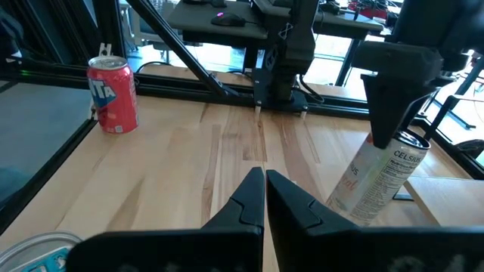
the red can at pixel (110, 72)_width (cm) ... 6
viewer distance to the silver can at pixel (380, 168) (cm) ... 23
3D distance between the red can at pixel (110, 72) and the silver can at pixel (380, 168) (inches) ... 15
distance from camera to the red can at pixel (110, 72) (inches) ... 15
